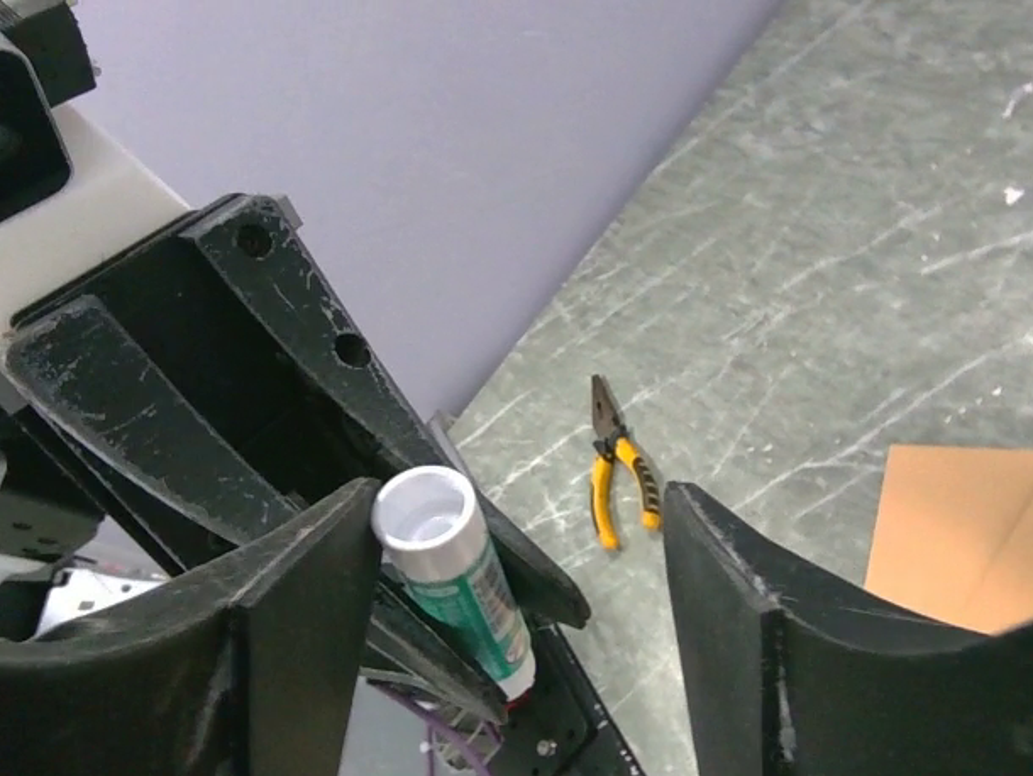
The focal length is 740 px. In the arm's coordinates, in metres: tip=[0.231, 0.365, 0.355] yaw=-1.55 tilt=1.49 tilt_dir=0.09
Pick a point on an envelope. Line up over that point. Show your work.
Envelope: pixel (988, 515)
Where the gripper would land: (1001, 729)
Gap right in the picture ≈ 0.027 m
Gap up in the picture ≈ 0.104 m
Picture right, in the arm's axes = (cos(yaw), sin(yaw)) = (cos(-1.55), sin(-1.55)) = (0.021, -1.000)
Picture up, in the arm's axes = (-sin(yaw), cos(yaw)) = (1.000, 0.021)
Move = gap right × picture right + gap up × picture up = 0.027 × (0.021, -1.000) + 0.104 × (1.000, 0.021) = (0.105, -0.025) m
Target = tip + move = (0.231, 0.365) + (0.105, -0.025) = (0.336, 0.340) m
Length of the move = √(0.105² + (-0.025)²) = 0.108 m
Lined up before moving (within 0.02 m)? 0.108 ≥ 0.02, so no
